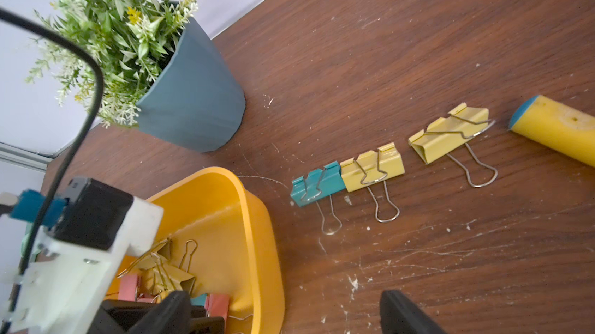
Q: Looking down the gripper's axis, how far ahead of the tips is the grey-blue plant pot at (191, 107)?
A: Approx. 185 millimetres
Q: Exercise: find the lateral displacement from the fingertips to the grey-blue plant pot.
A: 89 millimetres left
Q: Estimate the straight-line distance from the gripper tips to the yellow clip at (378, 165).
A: Approx. 154 millimetres
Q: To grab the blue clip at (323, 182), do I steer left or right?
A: Right
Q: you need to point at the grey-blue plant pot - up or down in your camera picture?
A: Up
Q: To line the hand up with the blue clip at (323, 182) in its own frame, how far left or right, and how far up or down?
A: 44 millimetres right, 22 millimetres down
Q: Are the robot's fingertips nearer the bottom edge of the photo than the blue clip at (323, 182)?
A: Yes
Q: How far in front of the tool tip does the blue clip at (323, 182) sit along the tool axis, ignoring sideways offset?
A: Approx. 134 millimetres
